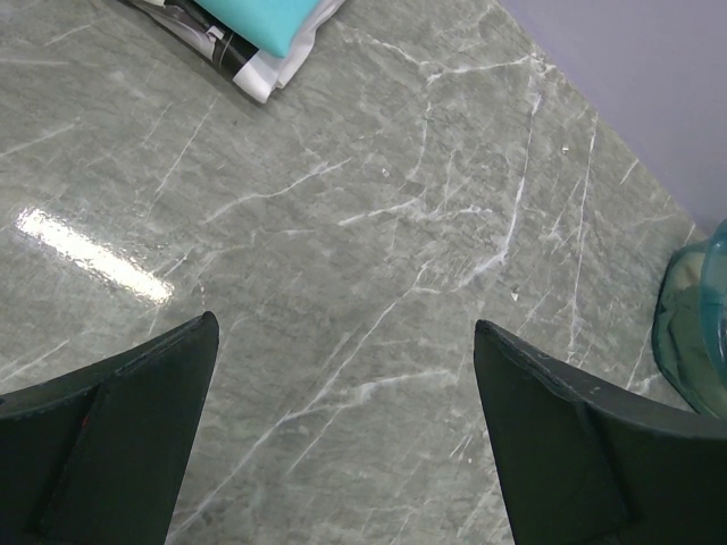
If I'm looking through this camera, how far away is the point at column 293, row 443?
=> 308 mm
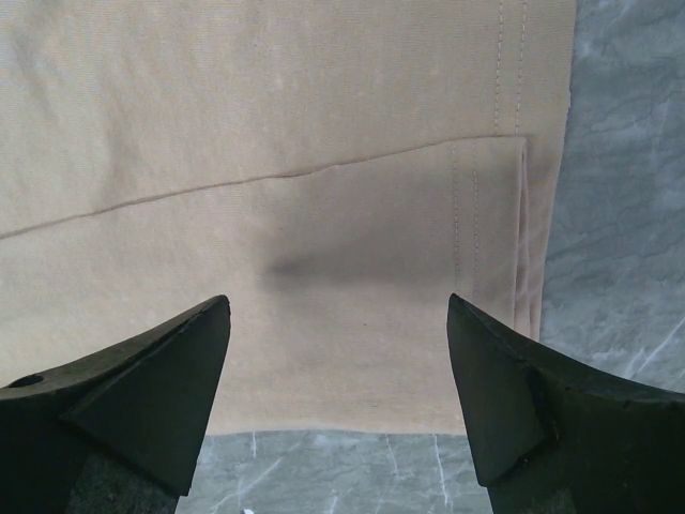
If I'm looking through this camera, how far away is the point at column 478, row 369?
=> 110 mm
